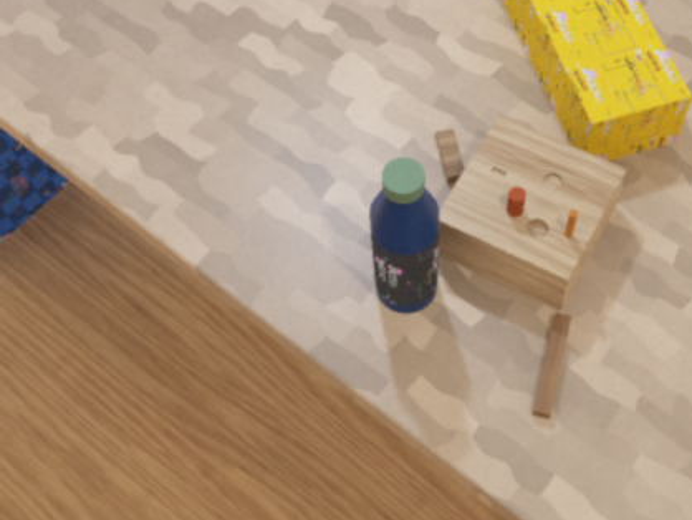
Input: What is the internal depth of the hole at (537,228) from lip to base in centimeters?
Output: About 0.7 cm.
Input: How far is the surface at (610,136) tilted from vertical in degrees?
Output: About 0 degrees.
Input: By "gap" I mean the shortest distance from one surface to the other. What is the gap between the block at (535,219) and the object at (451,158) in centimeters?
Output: About 0.9 cm.
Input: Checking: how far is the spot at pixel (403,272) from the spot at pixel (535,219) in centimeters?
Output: About 12.0 cm.
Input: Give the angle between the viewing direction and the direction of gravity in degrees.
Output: About 29 degrees.
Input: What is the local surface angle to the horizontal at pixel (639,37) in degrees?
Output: About 0 degrees.
